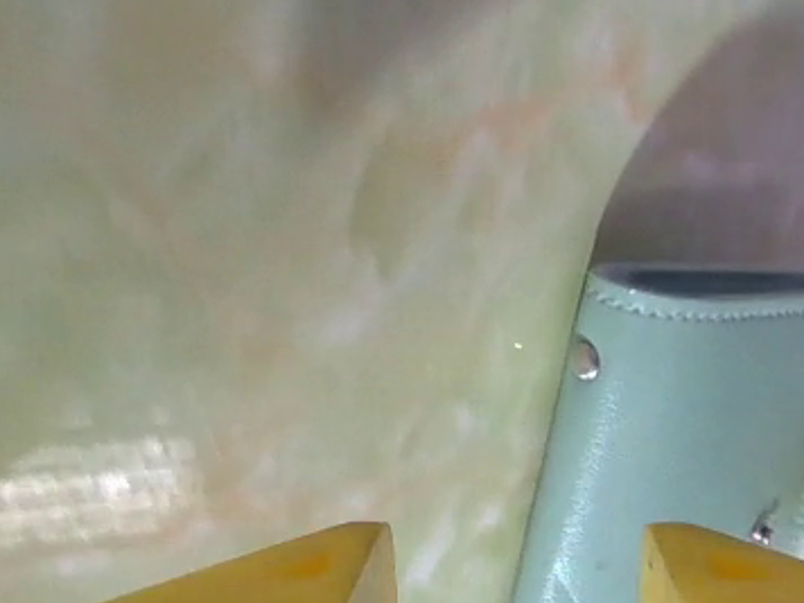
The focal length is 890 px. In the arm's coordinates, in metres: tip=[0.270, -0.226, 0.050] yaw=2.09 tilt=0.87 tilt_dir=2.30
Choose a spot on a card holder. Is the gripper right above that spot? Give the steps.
Card holder: pixel (703, 371)
Spot straight below the gripper: (293, 385)
Error right in the image ≈ 0.072 m
Error up in the image ≈ -0.019 m
Image right, in the arm's axes = (cos(yaw), sin(yaw)) = (cos(2.09), sin(2.09)) = (-0.496, 0.868)
Image up, in the arm's axes = (-sin(yaw), cos(yaw)) = (-0.868, -0.496)
Move = error right × image right + error up × image up = 0.072 × (-0.496, 0.868) + (-0.019) × (-0.868, -0.496) = (-0.019, 0.072) m
Goal = tip + move = (0.270, -0.226) + (-0.019, 0.072) = (0.251, -0.154) m
Distance to move = √((-0.019)² + 0.072²) = 0.074 m
Lined up (within 0.02 m)? 0.074 ≥ 0.02, so no
